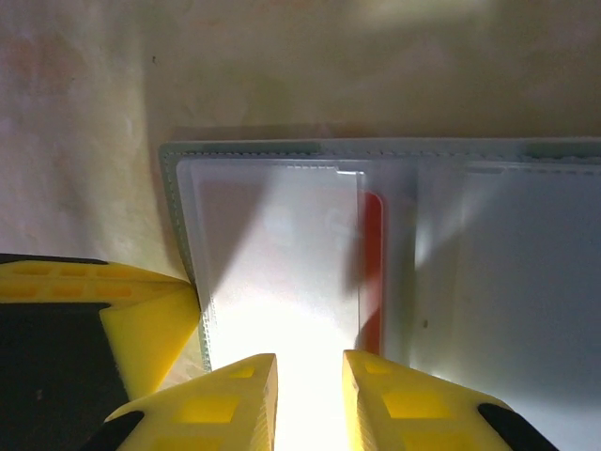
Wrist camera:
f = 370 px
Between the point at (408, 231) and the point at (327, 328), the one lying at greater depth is the point at (327, 328).
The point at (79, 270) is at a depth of 125mm.
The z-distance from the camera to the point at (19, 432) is 91mm.
